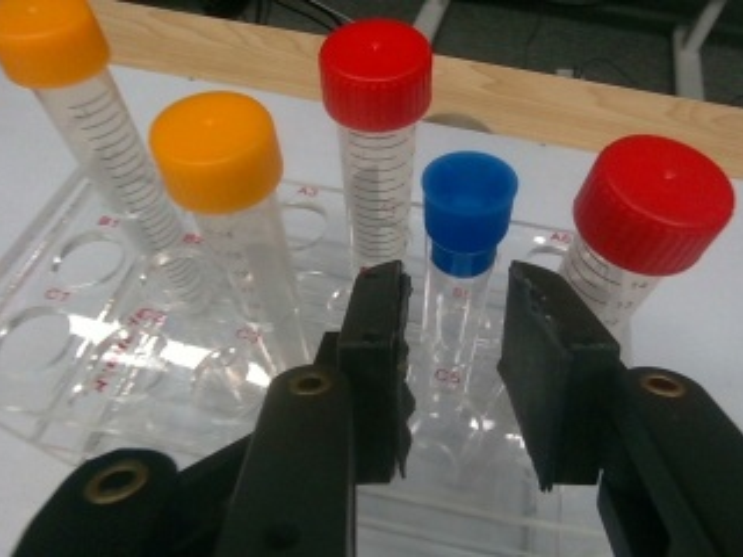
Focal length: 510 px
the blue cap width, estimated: 12 mm
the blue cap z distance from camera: 73 mm
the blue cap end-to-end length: 20 mm
